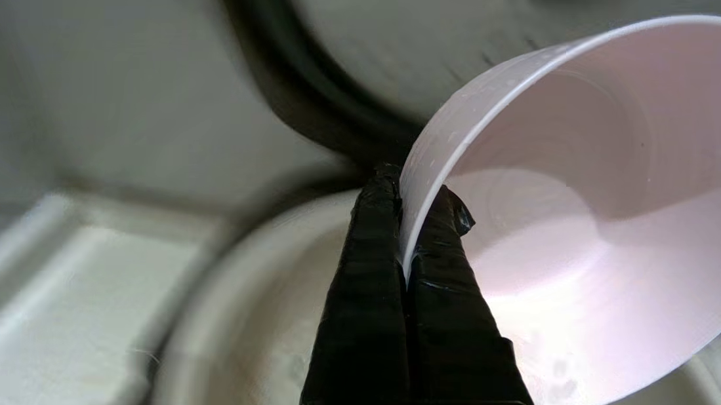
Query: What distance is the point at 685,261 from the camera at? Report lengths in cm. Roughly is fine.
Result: 15
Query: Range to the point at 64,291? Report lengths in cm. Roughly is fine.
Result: 36
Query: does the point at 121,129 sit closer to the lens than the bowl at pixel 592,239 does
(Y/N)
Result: N
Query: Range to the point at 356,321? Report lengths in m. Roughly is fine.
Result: 0.08
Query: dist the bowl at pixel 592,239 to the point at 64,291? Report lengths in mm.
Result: 399
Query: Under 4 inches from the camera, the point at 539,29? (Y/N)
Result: N
